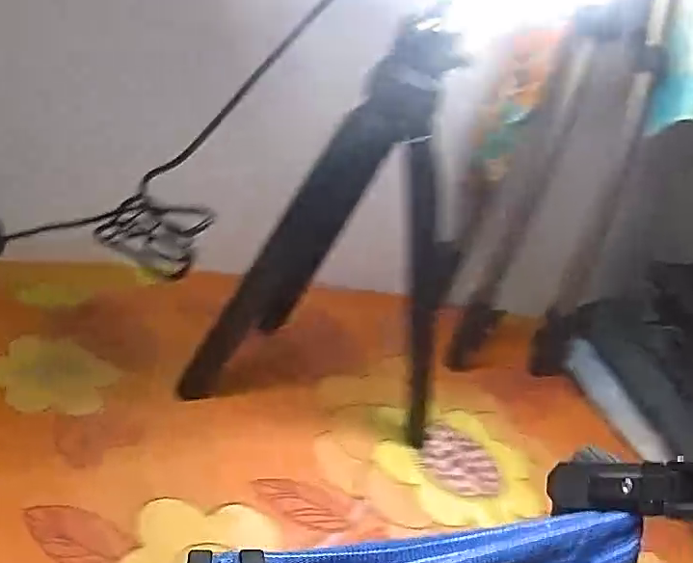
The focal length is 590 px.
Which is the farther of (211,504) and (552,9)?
(552,9)

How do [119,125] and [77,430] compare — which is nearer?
[77,430]

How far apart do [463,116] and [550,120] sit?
0.066 meters

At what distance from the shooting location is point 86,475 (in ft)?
0.711

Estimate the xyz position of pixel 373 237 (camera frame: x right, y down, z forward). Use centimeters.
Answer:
(2.0, -3.3, 43.9)

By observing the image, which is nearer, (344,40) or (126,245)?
(126,245)

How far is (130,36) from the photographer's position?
30.6 cm

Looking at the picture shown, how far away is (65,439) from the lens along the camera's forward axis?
0.757 ft

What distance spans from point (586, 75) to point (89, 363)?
33.5 cm

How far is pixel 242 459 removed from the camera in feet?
0.841

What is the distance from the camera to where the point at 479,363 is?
0.418 metres

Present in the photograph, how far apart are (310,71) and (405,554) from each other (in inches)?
11.99

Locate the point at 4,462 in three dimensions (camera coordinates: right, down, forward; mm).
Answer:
(-140, 71, 207)

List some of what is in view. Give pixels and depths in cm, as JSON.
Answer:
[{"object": "black tripod", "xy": [421, 255], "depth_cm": 26.8}]

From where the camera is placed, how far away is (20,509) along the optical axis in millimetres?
190

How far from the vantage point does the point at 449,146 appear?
1.335 ft

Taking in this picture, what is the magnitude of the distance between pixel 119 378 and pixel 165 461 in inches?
2.42

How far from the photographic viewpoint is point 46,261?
357 mm
